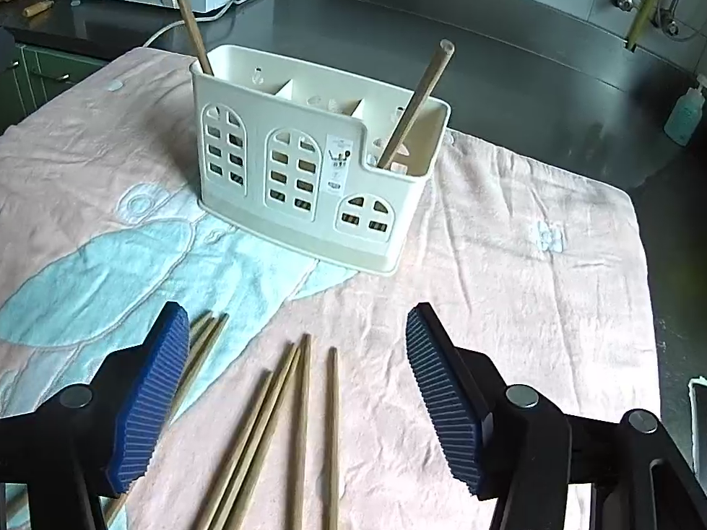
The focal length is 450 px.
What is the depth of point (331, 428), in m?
0.271
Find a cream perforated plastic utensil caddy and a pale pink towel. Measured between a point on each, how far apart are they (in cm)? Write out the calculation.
Cream perforated plastic utensil caddy: pixel (293, 136), depth ≈ 31.8 cm
Pale pink towel: pixel (562, 321), depth ≈ 34.3 cm
Offset in the image plane ≈ 29.2 cm
Depth offset = 34.3 - 31.8 = 2.5 cm
Total distance = sqrt(offset in the image plane^2 + depth offset^2) = sqrt(29.2^2 + 2.5^2) = 29.3 cm
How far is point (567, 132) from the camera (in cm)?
63.9
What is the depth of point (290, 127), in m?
0.313
